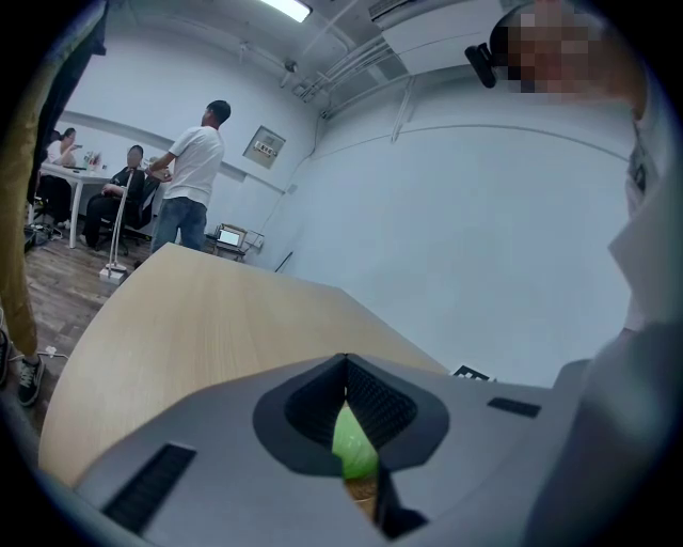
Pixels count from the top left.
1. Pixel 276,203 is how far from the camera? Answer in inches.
Somewhere near 94.7 inches.
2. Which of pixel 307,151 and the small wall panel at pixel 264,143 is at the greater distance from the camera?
The farther one is pixel 307,151.
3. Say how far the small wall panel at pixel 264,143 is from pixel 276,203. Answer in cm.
Estimated: 96.5 centimetres.
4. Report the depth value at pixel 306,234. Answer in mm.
1633 millimetres, roughly.
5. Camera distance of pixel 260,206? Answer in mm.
Maybe 2279 millimetres.
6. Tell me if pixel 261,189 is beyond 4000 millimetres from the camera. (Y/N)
N
